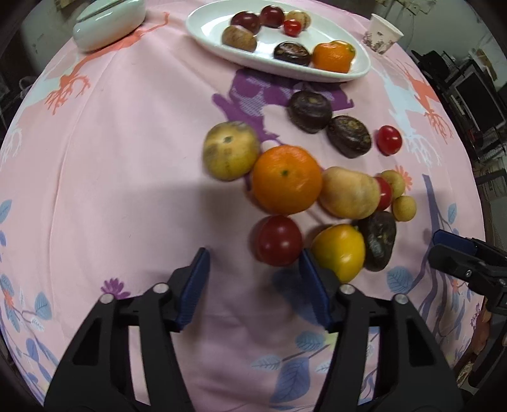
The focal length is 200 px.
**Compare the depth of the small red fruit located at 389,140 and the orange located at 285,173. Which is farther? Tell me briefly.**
Looks like the small red fruit.

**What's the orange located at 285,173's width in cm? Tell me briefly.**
Close to 4.3 centimeters.

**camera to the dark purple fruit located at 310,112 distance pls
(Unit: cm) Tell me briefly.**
About 14.3 centimeters from the camera.

